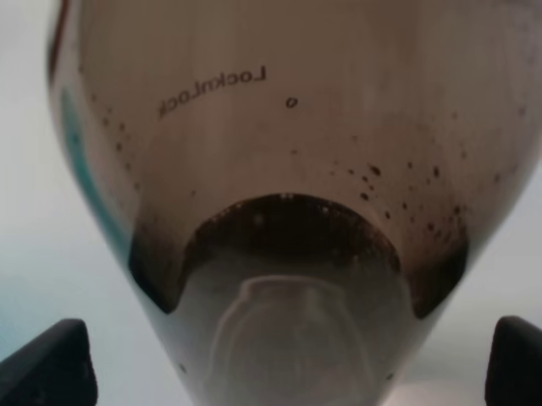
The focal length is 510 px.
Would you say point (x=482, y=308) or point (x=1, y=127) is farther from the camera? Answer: Point (x=1, y=127).
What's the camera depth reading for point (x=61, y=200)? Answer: 258 mm.
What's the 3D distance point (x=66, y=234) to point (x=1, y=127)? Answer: 85 mm.
